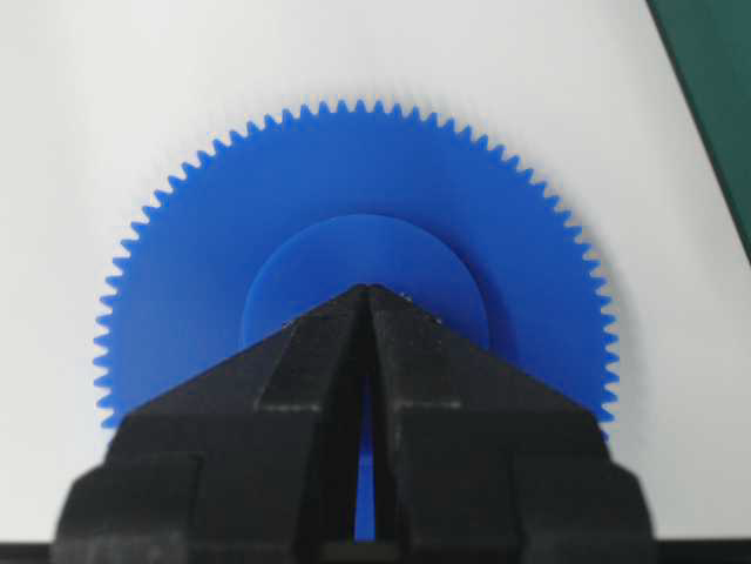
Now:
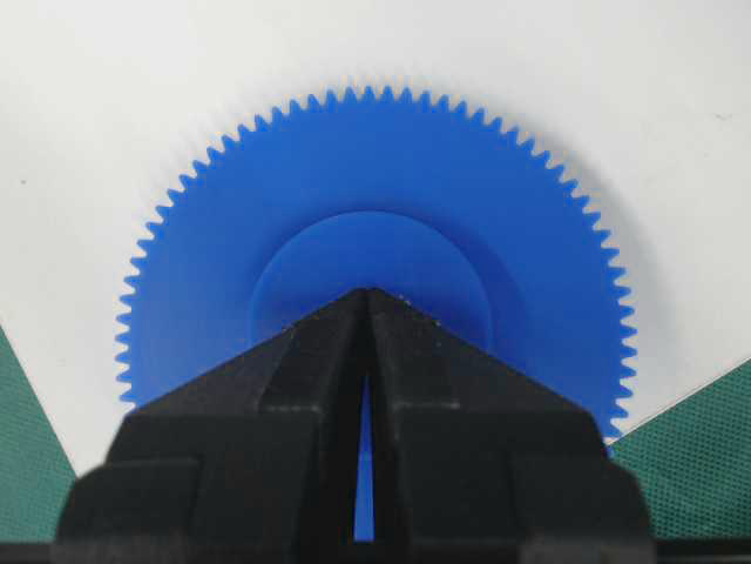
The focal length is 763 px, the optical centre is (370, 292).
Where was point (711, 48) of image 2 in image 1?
out of view
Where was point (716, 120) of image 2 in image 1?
out of view
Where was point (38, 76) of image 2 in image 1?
out of view
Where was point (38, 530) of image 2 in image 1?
out of view
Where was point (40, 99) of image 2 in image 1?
out of view
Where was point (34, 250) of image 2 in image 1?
out of view
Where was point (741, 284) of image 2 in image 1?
out of view
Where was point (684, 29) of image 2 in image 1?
out of view
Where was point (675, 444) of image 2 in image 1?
out of view
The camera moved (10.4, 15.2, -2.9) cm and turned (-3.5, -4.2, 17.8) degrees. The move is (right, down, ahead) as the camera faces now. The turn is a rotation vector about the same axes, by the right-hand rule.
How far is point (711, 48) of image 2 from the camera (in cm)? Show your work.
Same point in image 1: out of view, so can't triangulate
Depth: about 19.4 cm
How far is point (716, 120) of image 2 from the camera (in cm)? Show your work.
Same point in image 1: out of view, so can't triangulate
Depth: about 19.3 cm
